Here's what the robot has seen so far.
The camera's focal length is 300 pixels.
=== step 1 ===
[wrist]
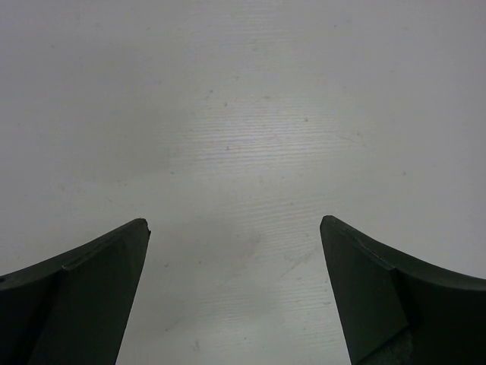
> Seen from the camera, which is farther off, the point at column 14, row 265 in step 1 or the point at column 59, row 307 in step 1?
The point at column 14, row 265 in step 1.
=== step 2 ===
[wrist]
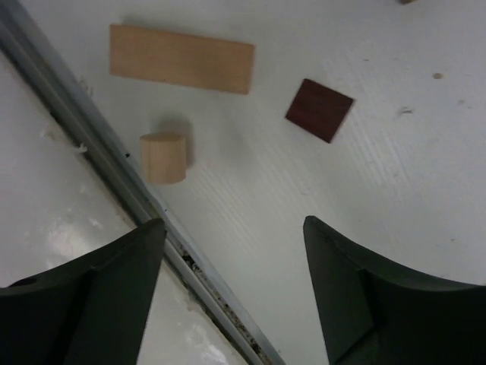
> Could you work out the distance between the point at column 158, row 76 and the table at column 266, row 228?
13.2 centimeters.
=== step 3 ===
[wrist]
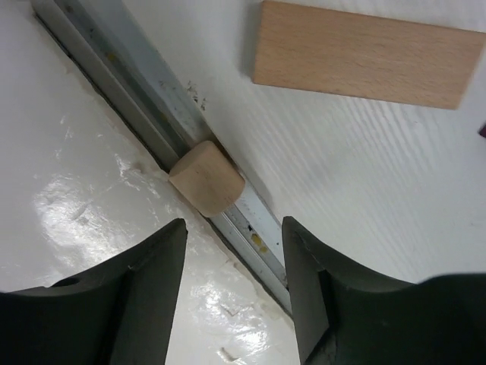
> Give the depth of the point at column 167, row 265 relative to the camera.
11.2 centimeters.
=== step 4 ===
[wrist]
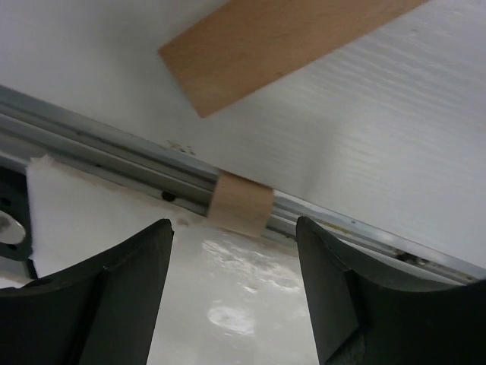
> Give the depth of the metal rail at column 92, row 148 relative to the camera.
16.8 centimeters.
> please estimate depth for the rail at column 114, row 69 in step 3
14.3 centimeters.
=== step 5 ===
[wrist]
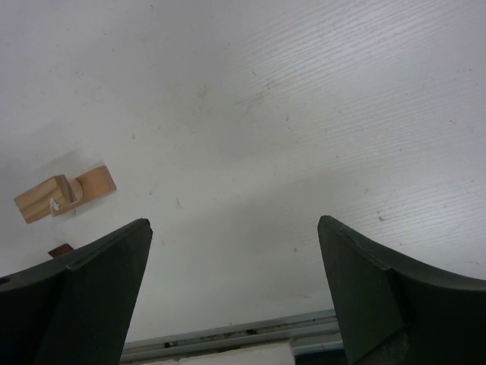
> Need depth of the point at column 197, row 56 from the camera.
28.9 centimeters.
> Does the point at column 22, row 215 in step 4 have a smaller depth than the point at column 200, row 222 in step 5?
Yes.
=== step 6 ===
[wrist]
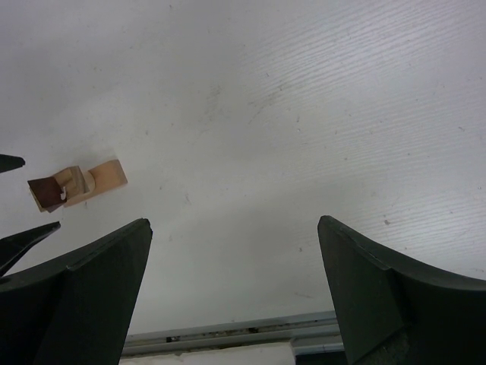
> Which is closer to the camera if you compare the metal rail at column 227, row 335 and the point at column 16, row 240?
The point at column 16, row 240.
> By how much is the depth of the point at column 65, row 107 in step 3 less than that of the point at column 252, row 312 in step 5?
20.4 centimeters.
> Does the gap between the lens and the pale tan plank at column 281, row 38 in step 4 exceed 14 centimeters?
No.
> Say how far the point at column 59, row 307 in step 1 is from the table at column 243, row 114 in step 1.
25.2 centimeters.
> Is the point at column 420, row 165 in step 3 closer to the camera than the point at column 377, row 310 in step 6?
No.
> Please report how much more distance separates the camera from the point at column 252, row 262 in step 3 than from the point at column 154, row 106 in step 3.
4.7 centimeters.
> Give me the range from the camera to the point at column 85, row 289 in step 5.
8.9 centimeters.
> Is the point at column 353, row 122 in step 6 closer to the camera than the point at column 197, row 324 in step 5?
Yes.
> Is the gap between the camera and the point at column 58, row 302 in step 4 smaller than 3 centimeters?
No.
